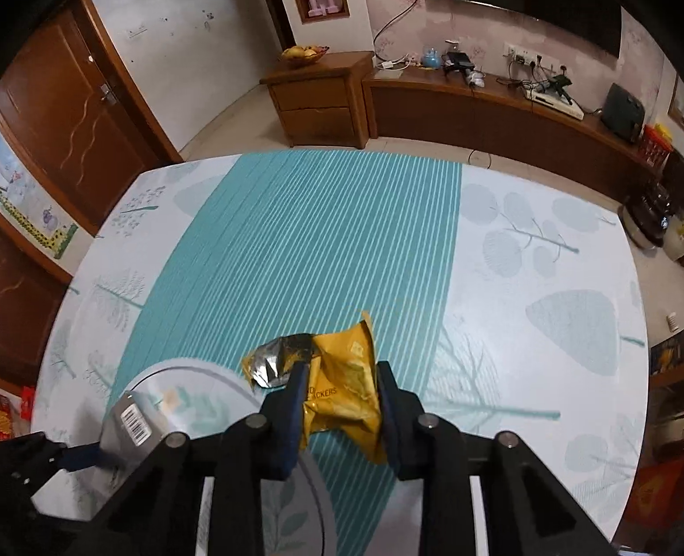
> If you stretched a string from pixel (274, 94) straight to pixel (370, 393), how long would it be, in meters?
1.464 m or so.
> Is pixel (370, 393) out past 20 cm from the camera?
nope
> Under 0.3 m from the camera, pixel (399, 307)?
yep
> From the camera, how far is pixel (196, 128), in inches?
Approximately 70.1 in.
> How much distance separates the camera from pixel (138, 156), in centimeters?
146.5 cm or so.
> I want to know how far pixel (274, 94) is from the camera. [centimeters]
Roughly 112.3 cm from the viewpoint.
